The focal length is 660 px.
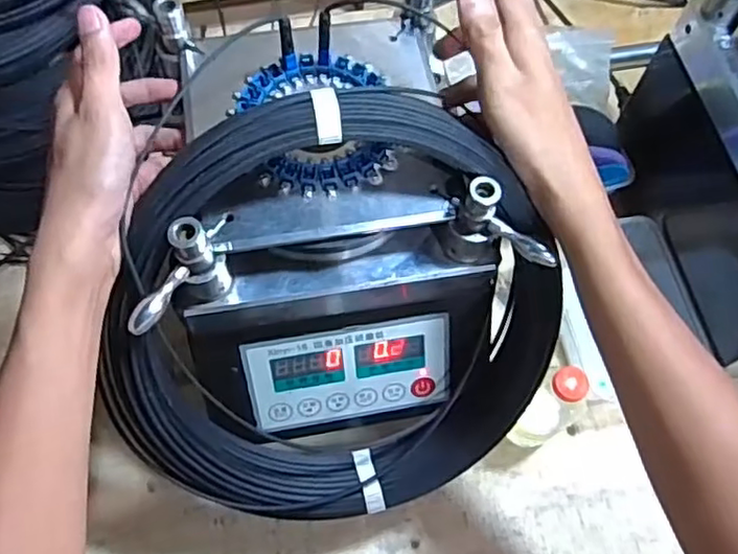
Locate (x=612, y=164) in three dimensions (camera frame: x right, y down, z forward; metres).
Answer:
(0.237, -0.110, 0.644)

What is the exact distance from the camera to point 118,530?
22.68 inches

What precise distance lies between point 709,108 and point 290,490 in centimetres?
46.7

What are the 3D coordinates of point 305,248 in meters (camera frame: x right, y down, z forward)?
(-0.040, -0.018, 0.415)

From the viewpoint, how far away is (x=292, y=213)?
1.344ft

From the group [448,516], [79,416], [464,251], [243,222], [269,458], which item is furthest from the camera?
[448,516]

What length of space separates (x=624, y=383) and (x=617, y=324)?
36 millimetres

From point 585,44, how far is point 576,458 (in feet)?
1.317

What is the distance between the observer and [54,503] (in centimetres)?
33.0

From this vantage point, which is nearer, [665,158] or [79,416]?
[79,416]

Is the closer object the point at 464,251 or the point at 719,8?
the point at 464,251

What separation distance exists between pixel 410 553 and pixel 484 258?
291 millimetres

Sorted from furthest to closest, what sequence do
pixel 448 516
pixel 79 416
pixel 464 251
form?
pixel 448 516
pixel 464 251
pixel 79 416

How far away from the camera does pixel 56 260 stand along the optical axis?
13.42 inches

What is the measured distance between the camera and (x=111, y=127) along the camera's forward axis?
36.2 cm

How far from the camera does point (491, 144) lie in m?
0.397

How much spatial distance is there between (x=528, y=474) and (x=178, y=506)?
0.321 meters

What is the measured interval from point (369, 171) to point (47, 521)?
0.869 feet

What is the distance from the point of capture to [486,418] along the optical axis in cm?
50.4

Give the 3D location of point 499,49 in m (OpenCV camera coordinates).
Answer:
(0.075, -0.131, 0.379)

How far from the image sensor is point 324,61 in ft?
1.491

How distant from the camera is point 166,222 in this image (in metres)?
0.373

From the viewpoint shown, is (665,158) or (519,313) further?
(665,158)
